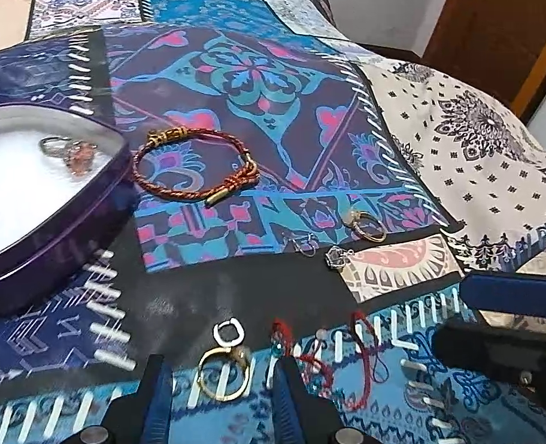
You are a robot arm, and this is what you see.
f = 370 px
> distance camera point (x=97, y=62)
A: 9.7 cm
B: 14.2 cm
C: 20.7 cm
C
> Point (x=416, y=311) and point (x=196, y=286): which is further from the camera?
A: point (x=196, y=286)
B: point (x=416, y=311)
B
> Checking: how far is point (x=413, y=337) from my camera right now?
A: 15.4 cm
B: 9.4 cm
A
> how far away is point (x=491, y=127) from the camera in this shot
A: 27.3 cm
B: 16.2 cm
A
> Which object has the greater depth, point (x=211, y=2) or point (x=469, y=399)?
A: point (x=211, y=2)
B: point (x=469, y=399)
A
